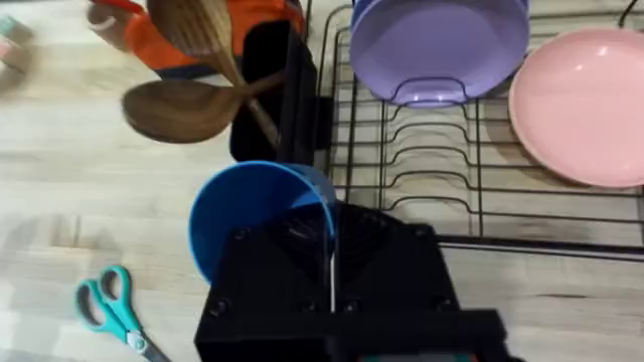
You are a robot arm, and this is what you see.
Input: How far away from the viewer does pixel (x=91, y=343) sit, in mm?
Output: about 471 mm
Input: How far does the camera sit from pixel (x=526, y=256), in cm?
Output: about 39.9 cm
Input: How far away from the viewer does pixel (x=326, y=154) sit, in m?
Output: about 0.463 m
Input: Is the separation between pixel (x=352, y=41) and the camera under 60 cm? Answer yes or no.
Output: yes
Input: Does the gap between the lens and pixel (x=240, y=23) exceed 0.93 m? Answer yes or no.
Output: no
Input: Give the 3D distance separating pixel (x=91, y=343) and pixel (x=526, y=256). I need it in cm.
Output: about 53.9 cm
